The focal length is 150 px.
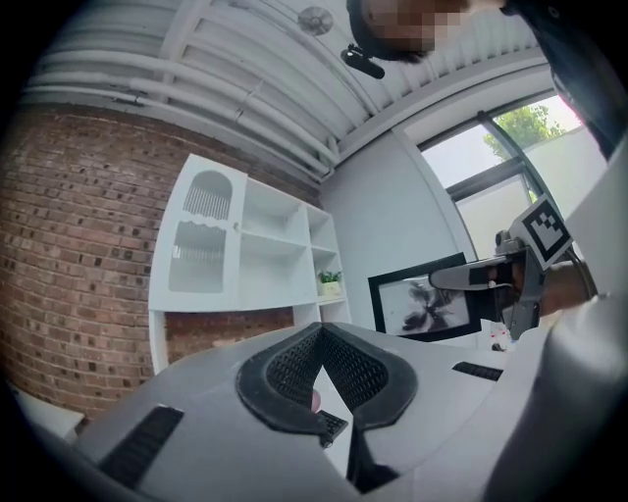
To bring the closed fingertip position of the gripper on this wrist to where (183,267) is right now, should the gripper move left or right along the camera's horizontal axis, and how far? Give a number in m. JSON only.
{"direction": "left", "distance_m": 0.474}

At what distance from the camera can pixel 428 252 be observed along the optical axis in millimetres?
903

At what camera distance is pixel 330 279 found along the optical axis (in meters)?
0.92

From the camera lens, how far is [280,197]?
0.86m

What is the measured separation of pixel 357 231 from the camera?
1.33 m

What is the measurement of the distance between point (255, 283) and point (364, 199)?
3.824 ft

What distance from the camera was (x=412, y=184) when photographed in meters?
1.03

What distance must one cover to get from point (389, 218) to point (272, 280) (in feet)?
3.32

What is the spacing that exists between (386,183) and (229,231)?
50.06 inches

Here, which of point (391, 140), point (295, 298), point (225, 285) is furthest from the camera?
point (391, 140)

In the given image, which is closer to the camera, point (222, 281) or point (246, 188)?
point (222, 281)

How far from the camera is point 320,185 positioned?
1782 mm

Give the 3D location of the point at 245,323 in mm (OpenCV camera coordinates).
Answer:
(-409, 415, 737)

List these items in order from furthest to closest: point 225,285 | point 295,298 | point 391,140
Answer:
1. point 391,140
2. point 295,298
3. point 225,285

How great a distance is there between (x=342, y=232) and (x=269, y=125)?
118.7 centimetres

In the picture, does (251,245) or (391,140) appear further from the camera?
(391,140)

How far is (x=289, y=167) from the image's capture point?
1400 millimetres

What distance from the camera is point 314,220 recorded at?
3.768ft

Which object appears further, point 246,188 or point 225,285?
point 246,188

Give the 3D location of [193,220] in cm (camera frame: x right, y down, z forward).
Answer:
(-45.3, -10.7, 44.2)

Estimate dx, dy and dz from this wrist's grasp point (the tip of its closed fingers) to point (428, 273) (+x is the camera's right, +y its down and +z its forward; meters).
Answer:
(0.144, -0.021, 0.068)

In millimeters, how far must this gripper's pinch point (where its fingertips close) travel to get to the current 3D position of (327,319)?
1011

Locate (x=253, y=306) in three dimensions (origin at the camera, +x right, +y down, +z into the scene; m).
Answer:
(-0.263, 0.232, 0.553)

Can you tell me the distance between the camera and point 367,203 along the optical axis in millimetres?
1301

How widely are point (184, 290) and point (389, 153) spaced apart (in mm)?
1748

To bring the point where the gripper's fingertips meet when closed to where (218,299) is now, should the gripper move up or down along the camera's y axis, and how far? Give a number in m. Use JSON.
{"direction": "down", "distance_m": 0.116}

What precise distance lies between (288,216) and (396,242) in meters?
0.84
